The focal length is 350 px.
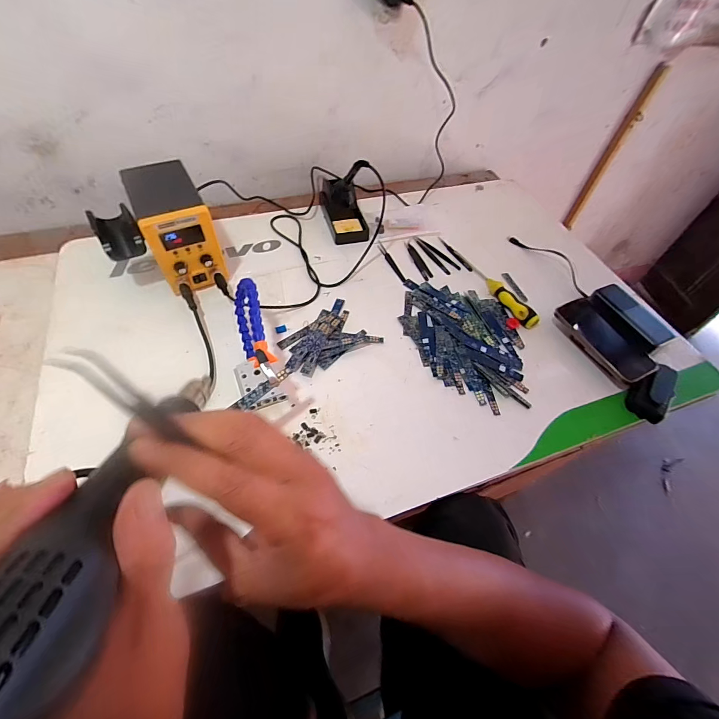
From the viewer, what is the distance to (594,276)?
716 mm

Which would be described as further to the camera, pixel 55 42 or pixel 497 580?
pixel 55 42

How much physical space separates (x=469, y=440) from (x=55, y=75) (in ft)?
2.702

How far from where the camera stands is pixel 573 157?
1.001 metres

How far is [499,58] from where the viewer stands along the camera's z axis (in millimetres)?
731

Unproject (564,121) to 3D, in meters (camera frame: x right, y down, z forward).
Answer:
(0.544, -0.629, 0.930)

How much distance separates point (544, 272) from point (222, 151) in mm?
670

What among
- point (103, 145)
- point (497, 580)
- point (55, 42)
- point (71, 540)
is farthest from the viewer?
point (103, 145)

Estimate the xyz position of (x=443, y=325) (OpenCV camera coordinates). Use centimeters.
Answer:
(13.7, -5.5, 57.3)

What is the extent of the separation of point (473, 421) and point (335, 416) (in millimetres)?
193

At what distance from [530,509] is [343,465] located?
81.9 cm

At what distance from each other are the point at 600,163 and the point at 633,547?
51.89 inches

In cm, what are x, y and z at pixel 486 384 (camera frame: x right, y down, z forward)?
(18.7, 3.7, 51.8)

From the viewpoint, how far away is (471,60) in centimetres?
72.0

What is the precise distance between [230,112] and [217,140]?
5.5 centimetres

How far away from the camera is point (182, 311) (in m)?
0.560

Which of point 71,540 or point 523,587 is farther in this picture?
point 523,587

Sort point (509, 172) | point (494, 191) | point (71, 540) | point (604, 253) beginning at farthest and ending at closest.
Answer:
point (604, 253), point (509, 172), point (494, 191), point (71, 540)

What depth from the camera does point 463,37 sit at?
0.688 meters

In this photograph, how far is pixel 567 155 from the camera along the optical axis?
0.996m

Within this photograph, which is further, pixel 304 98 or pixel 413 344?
pixel 304 98

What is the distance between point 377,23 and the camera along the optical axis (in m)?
0.615

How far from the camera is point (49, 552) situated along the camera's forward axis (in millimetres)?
122
